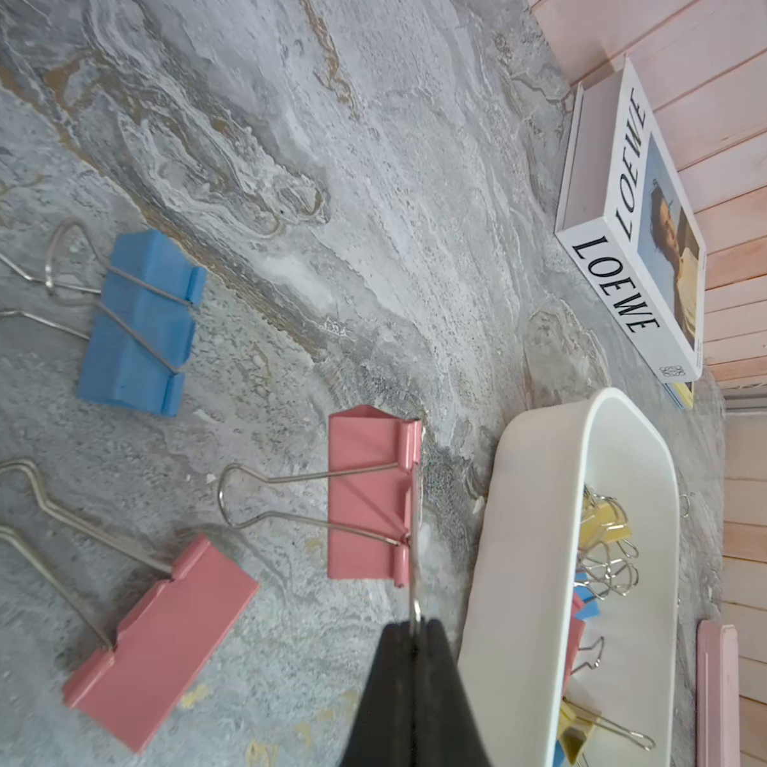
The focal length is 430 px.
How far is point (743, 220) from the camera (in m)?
0.498
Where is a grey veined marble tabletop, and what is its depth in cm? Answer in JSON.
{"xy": [273, 131], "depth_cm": 18.2}
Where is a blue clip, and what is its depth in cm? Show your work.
Pixel: (137, 317)
Endpoints: (123, 406), (160, 232)
Apparent size = √((160 − 123)² + (406 − 232)²) = 178 px
Actual size ≈ 5.0 cm
Distance = focal length × actual size ÷ apparent size = 430 × 5.0 ÷ 178 = 12.1 cm
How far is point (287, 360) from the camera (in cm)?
17.8
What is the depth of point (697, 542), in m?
0.565
